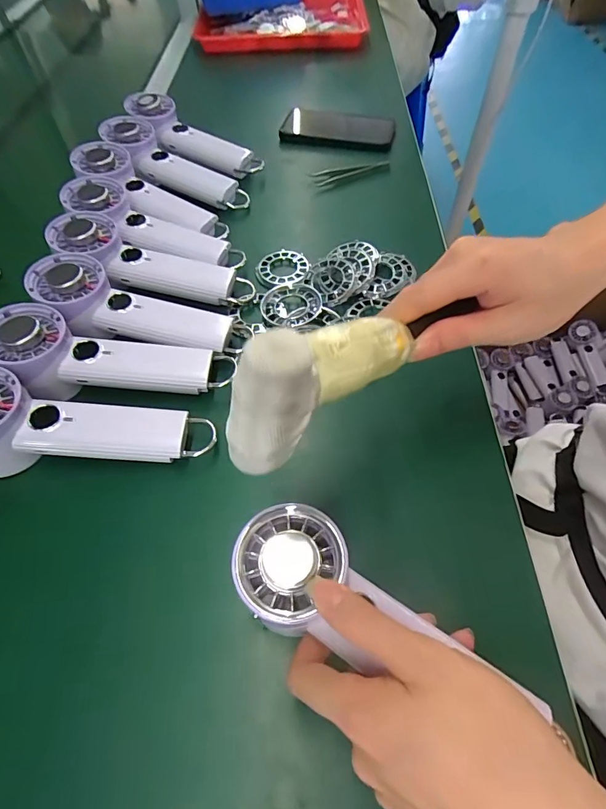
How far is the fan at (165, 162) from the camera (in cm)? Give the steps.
Endpoints: (104, 120), (240, 210)
Real size ≈ 20.1 cm
Size in pixels = sqrt((240 - 104)^2 + (210 - 120)^2) = 163 px
Focal length ≈ 420 px
Depth = focal length * real size / size in pixels = 420 * 20.1 / 163 = 51.8 cm
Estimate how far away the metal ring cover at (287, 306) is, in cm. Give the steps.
Endpoints: (259, 307), (322, 307)
Real size ≈ 6.1 cm
Size in pixels = 322 - 259 = 63 px
Depth = focal length * real size / size in pixels = 420 * 6.1 / 63 = 40.7 cm
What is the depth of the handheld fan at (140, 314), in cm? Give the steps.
Endpoints: (27, 269), (222, 351)
Real size ≈ 18.9 cm
Size in pixels = sqrt((222 - 27)^2 + (351 - 269)^2) = 212 px
Depth = focal length * real size / size in pixels = 420 * 18.9 / 212 = 37.4 cm
